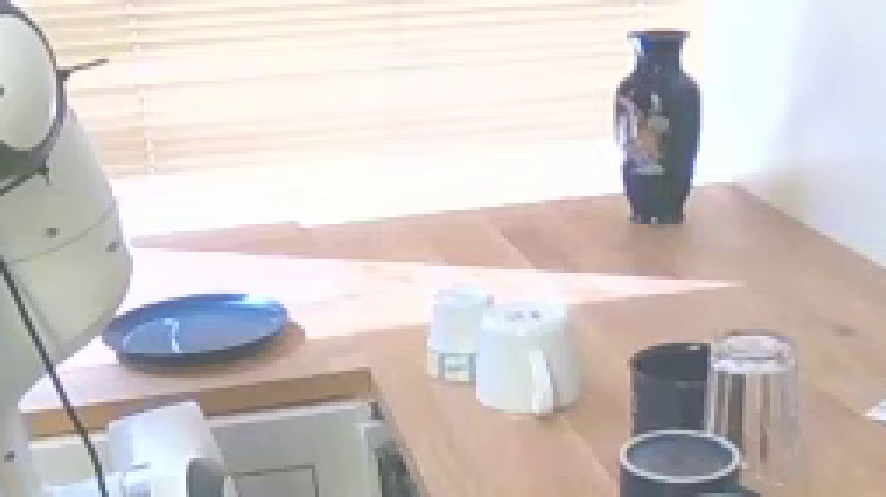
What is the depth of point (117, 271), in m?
0.871
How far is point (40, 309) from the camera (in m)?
0.857
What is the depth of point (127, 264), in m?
0.881
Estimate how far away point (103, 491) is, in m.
0.992
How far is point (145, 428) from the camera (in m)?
1.048
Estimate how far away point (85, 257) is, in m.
0.848
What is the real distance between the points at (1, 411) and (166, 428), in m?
0.162
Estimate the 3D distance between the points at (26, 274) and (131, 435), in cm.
23.2
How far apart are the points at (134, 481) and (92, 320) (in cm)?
16.0
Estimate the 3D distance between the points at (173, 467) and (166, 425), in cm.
6.6
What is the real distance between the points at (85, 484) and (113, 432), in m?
0.074
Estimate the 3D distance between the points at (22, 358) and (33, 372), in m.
0.014
